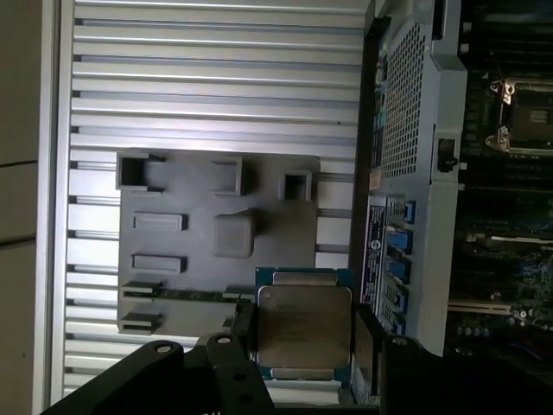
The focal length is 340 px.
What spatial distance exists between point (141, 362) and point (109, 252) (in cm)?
33.5

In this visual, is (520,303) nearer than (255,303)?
No

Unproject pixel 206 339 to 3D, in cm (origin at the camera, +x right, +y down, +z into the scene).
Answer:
(-2.5, 4.4, 11.8)

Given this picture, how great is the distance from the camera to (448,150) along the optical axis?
0.201m

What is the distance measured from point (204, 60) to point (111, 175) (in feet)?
0.543

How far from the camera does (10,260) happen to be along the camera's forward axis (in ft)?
4.124

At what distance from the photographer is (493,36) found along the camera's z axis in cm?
34.0

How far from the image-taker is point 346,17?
0.366 meters

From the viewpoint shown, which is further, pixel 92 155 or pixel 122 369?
pixel 92 155

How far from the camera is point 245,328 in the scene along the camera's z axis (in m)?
0.128

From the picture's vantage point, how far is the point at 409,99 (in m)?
0.248

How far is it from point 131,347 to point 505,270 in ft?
1.382

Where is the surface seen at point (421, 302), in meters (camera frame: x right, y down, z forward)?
(0.088, 0.055, 0.207)

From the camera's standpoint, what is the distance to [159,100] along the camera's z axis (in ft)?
1.245

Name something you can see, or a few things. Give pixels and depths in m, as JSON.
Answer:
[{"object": "grey tray", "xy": [199, 181], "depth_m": 0.375}, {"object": "cpu", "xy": [302, 328], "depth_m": 0.155}]

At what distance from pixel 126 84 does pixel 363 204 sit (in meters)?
0.293

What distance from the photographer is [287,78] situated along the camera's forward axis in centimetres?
37.2

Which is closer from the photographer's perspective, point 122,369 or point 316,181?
point 122,369
